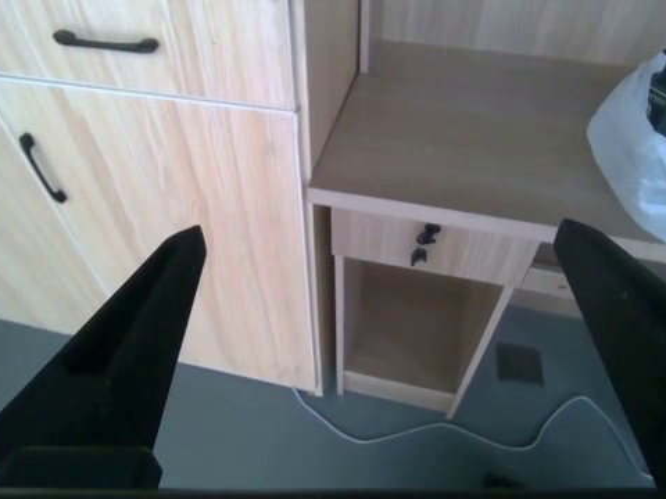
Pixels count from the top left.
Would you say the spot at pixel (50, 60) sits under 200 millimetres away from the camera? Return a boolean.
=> false
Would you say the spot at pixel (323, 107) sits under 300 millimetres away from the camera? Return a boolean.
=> false
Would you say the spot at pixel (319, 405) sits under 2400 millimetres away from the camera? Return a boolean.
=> true
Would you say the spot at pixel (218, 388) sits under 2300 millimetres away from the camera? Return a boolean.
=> true
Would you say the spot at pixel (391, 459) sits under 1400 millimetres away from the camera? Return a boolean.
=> true
